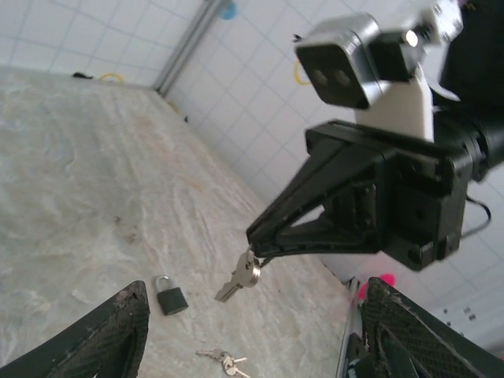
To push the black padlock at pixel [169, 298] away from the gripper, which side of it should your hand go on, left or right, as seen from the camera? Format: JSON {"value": "right"}
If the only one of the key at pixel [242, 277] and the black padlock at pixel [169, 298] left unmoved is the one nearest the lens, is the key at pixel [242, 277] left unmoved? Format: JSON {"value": "yes"}
